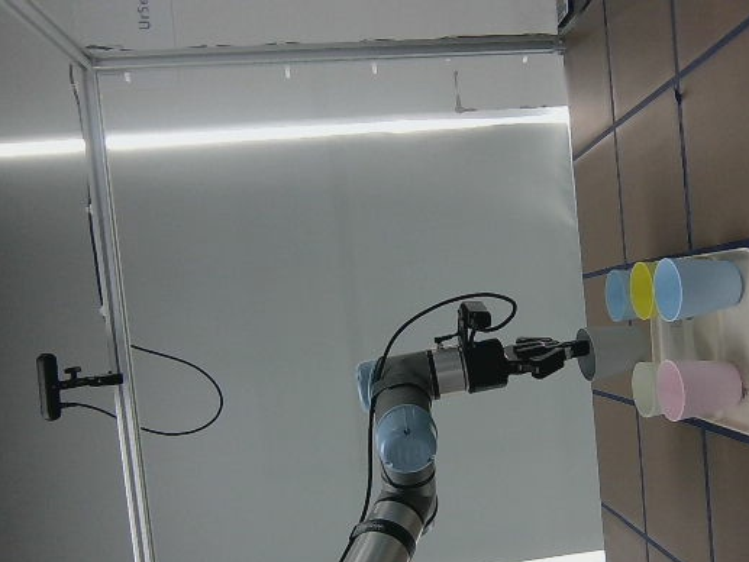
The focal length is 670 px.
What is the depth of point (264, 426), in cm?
257.5
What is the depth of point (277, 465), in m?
2.589
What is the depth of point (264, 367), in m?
2.565
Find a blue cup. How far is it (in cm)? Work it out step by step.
Position in the image: (691, 286)
Edges: (655, 289), (742, 289)
Size in the image = 742 - 655 = 87 px
True size ≈ 9.9 cm
Distance = focal length × true size / size in the image = 670 × 9.9 / 87 = 76.2 cm
